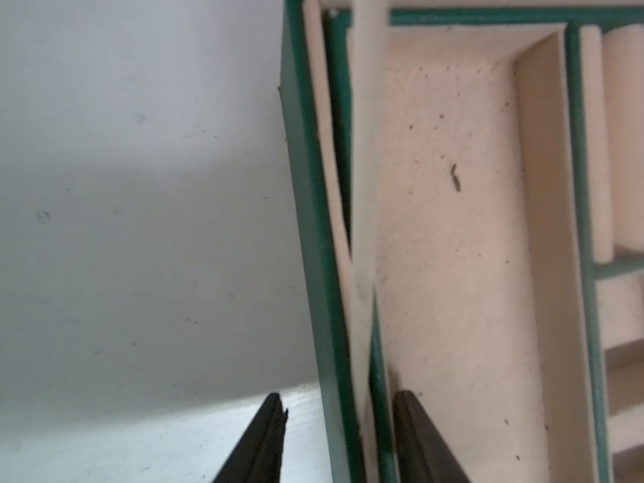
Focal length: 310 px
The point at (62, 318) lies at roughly 0.116 m from the camera.
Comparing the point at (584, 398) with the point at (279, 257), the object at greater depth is the point at (279, 257).
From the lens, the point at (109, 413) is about 0.120 m away.
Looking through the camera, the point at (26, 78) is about 0.108 m away.
